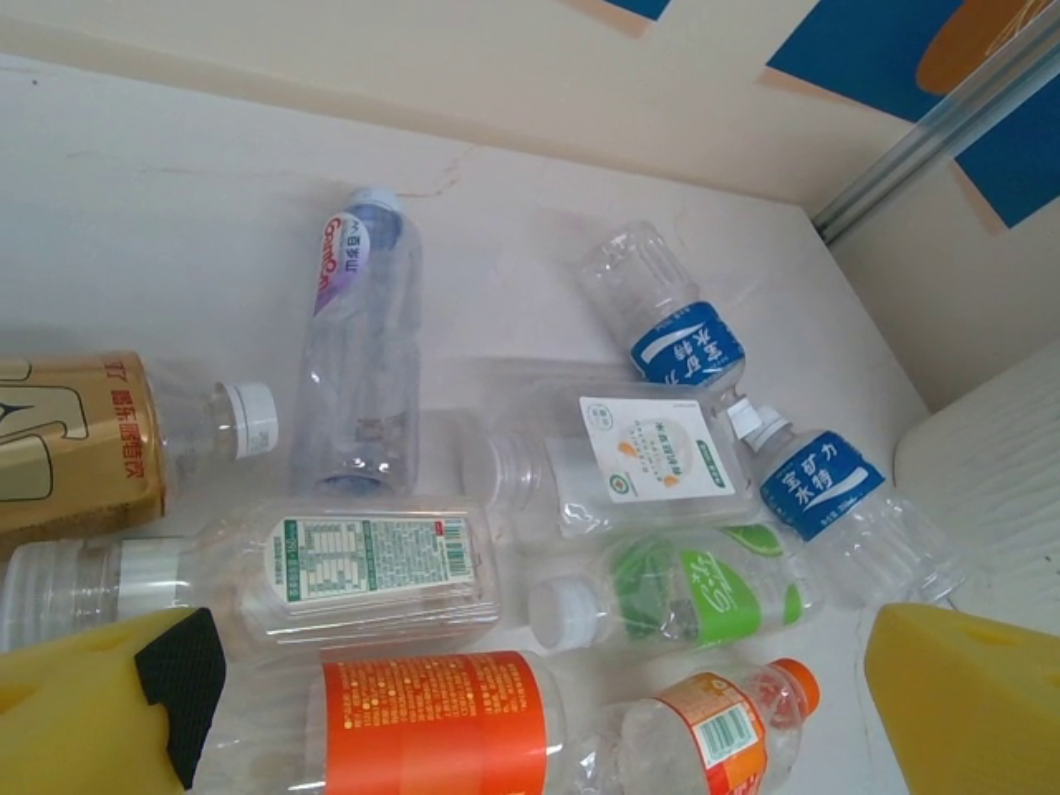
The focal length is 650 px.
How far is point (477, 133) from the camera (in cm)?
50.2
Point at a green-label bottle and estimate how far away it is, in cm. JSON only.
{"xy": [696, 588], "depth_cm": 30.7}
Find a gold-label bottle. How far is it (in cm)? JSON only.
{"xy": [75, 439], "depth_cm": 20.6}
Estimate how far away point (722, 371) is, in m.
0.407
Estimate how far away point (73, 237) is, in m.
0.306
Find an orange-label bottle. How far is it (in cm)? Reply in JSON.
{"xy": [431, 724], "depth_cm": 21.6}
